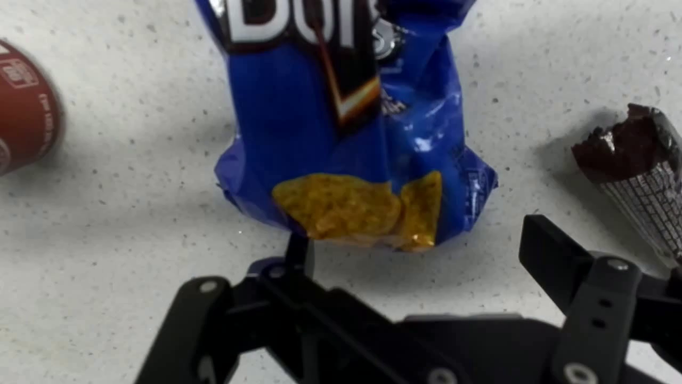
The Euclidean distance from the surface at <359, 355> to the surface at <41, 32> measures 18.3 cm.
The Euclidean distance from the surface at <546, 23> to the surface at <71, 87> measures 19.9 cm.
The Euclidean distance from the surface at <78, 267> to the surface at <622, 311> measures 23.7 cm.
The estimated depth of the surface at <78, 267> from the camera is 20.8 cm.
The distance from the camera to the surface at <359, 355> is 7.9 cm.
